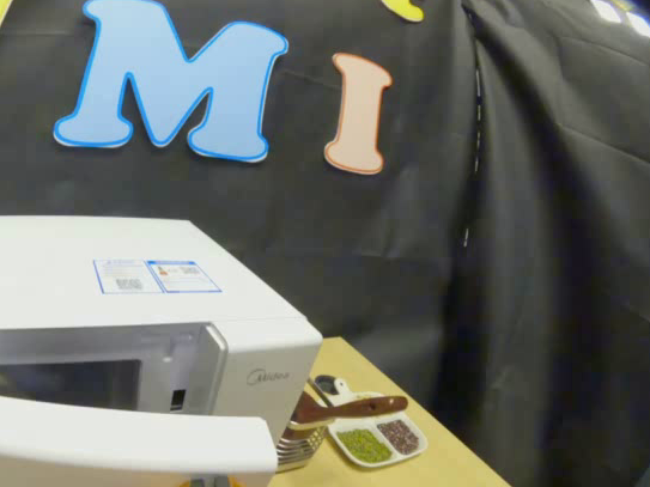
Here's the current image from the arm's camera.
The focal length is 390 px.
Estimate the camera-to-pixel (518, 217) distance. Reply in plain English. 0.852 metres or so.
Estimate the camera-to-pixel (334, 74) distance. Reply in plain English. 0.698 metres or so.
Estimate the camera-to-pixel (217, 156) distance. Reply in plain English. 0.587 metres or so.
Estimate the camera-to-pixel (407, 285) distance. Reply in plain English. 0.916 metres or so.
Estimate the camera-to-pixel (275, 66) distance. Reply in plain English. 0.615 metres or so.
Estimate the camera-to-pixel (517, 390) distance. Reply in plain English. 0.804 metres or so.
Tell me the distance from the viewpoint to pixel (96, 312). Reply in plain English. The camera is 0.193 metres from pixel (96, 312).
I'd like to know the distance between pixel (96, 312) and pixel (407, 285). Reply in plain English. About 0.800 metres apart.
